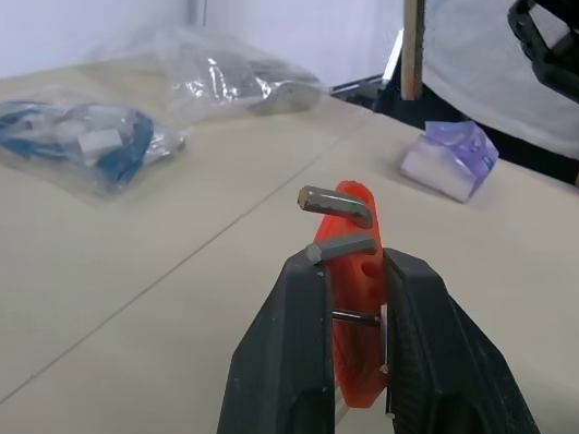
viewer distance to the spot at x=442, y=197 = 53.3 centimeters
deeper object, the spot at x=327, y=256 vs the spot at x=38, y=163 = the spot at x=38, y=163
Euclidean distance the spot at x=442, y=197 to the spot at x=228, y=419 = 51.6 centimeters
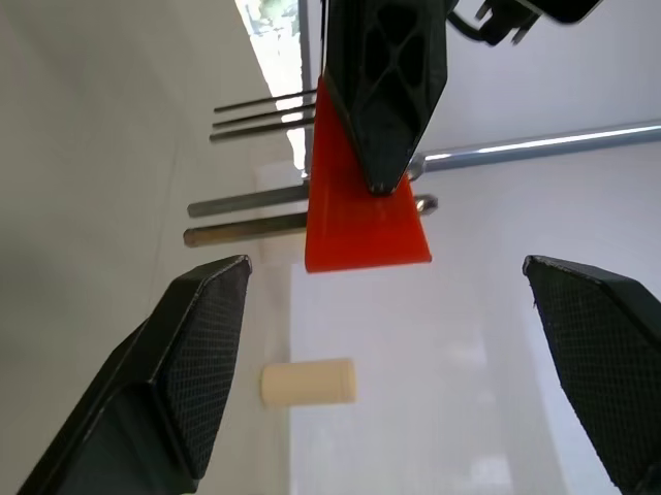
viewer distance to the spot at x=530, y=140 = 100.2 centimeters
deeper object, the spot at x=353, y=99 vs the spot at x=194, y=349 = the spot at x=353, y=99
Euclidean distance the spot at x=194, y=349 to the spot at x=601, y=303 = 7.1 centimeters
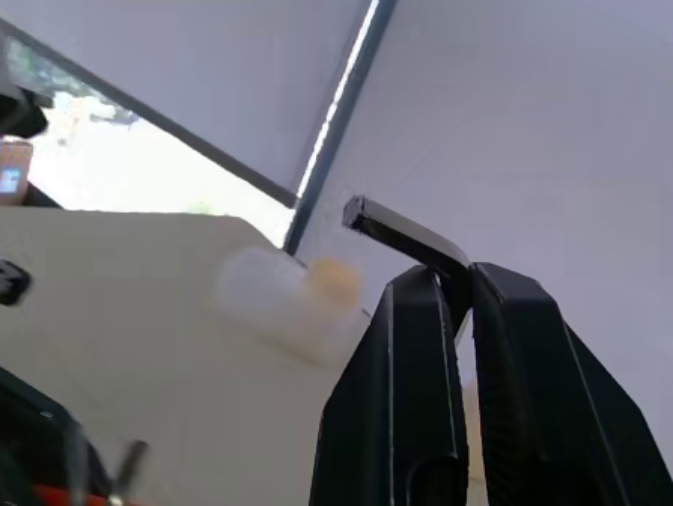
viewer distance to the spot at x=628, y=432 = 6.3 centimeters
deeper object, the spot at x=408, y=226 vs the spot at x=304, y=169 = the spot at x=304, y=169
Euclidean distance the spot at x=521, y=313 to the spot at x=628, y=432 = 1.9 centimeters
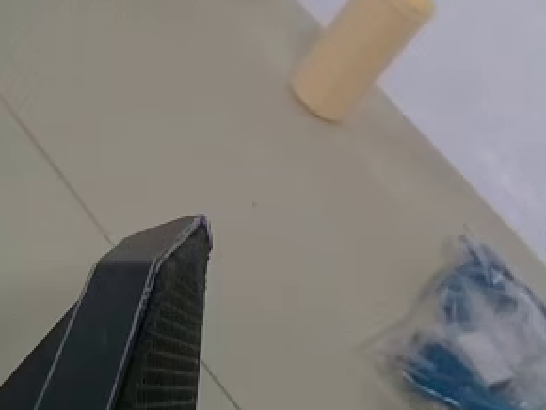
viewer distance to the spot at x=102, y=173 = 38.2 centimeters
deeper object, the spot at x=371, y=12 vs the spot at x=63, y=369 = the spot at x=371, y=12
Euclidean distance the spot at x=102, y=173 to the spot at x=166, y=392 = 31.9 centimeters
